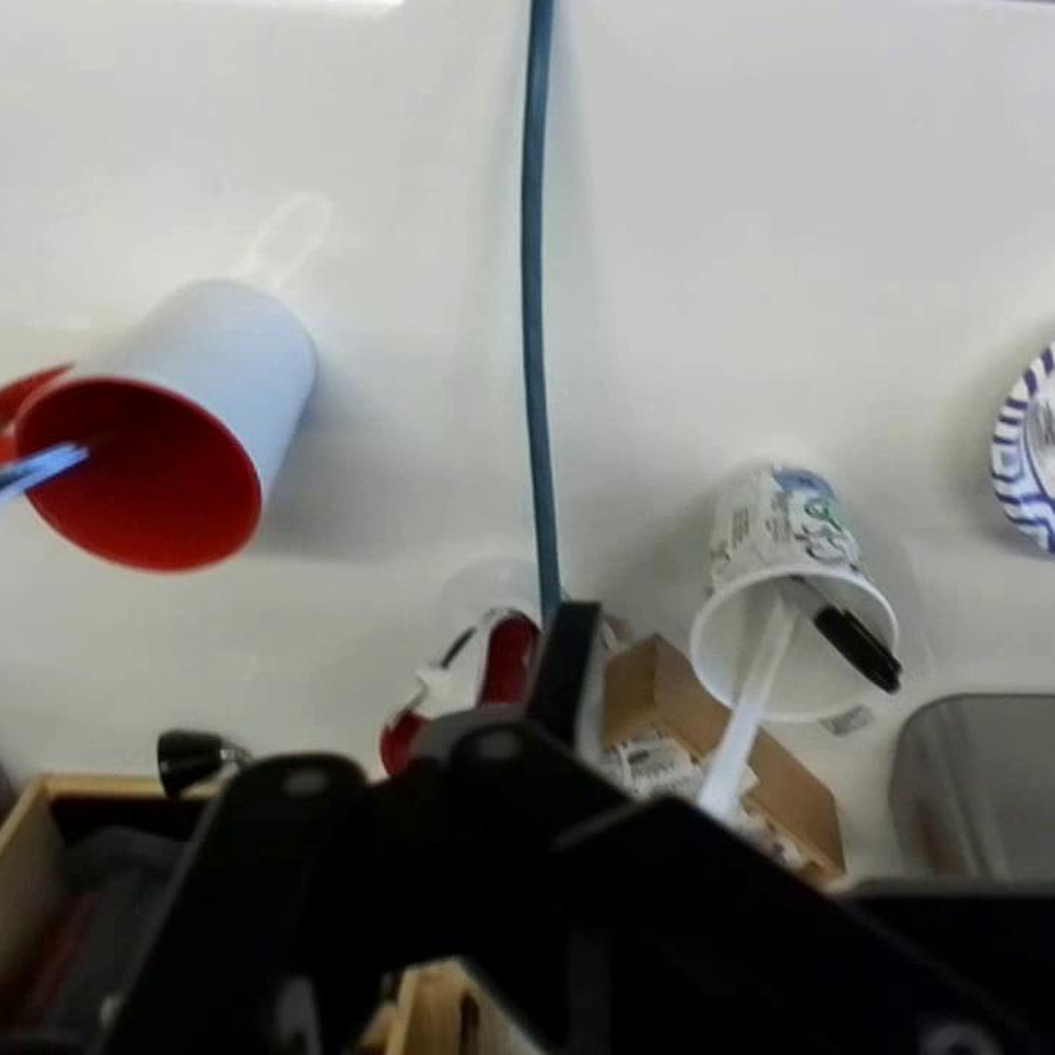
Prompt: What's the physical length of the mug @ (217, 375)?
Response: The overall length of the mug @ (217, 375) works out to 129 millimetres.

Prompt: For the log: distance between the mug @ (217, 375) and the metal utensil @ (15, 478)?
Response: Between the mug @ (217, 375) and the metal utensil @ (15, 478), the distance is 82 millimetres.

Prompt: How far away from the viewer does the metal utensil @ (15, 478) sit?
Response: Relative to the camera, the metal utensil @ (15, 478) sits at a depth of 399 millimetres.

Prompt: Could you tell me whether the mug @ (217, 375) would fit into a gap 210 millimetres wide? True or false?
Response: true

